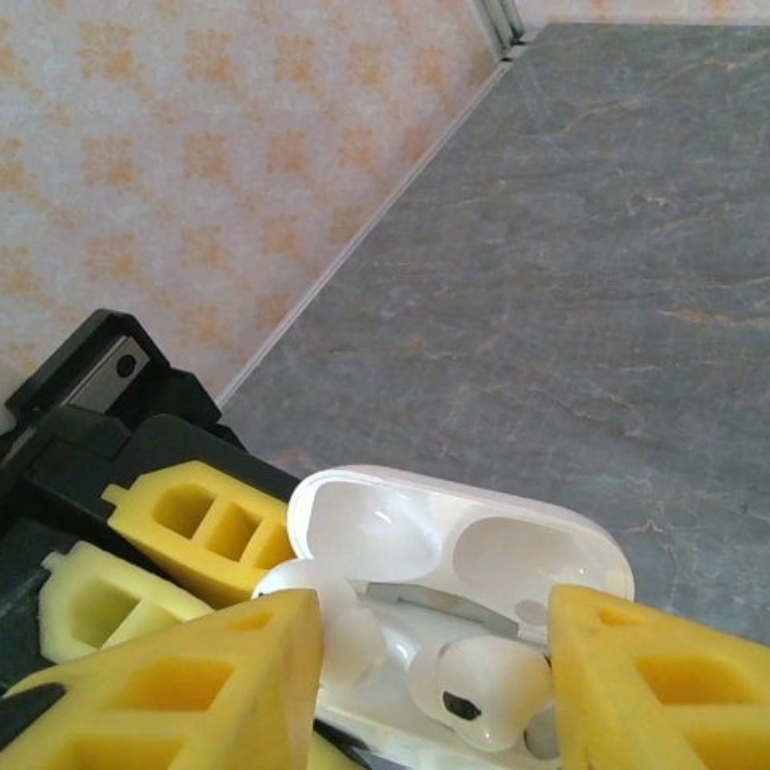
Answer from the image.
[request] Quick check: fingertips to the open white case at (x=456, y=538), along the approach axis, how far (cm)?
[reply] 1.4 centimeters.
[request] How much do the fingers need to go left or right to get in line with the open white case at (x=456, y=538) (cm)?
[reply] 0.4 centimeters to the right.
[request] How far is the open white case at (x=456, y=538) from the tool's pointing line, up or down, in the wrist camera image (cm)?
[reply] 0.3 centimeters up.
